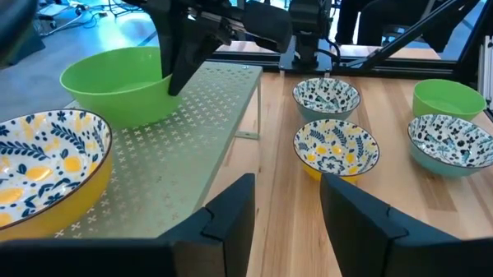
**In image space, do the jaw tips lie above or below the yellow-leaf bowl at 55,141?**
below

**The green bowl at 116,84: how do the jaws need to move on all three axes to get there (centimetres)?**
18.4 to the left, then 1.2 up, then 21.5 forward

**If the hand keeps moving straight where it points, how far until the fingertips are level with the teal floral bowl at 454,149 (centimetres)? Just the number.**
30.1

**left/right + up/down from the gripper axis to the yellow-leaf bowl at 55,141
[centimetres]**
19.5 to the left, then 2.5 down

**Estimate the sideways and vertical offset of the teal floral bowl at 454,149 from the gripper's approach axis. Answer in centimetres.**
29.5 to the right, then 10.3 down

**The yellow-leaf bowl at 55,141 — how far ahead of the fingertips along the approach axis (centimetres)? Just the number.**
12.1

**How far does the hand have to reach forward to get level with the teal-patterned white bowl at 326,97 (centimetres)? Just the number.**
42.5

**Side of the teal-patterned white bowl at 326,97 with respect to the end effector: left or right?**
right

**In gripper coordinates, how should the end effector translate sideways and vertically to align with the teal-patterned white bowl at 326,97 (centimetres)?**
10.8 to the right, then 4.3 down

